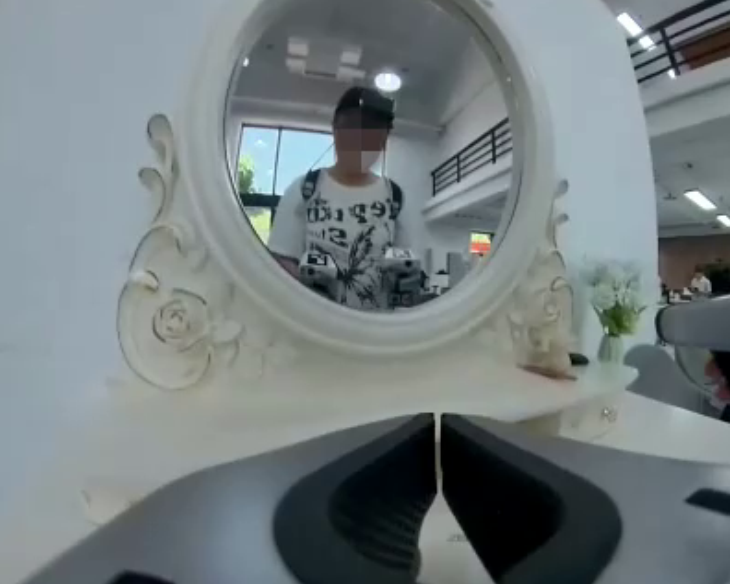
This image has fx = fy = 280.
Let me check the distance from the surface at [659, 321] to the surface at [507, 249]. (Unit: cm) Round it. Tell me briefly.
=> Estimated: 29 cm.
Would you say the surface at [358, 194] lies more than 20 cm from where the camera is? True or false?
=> True.
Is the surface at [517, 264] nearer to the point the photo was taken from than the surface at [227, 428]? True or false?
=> False.
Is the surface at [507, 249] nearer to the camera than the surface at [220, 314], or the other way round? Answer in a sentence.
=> That would be the surface at [220, 314].
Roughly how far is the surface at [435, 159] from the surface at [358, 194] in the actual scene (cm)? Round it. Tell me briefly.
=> Approximately 13 cm.
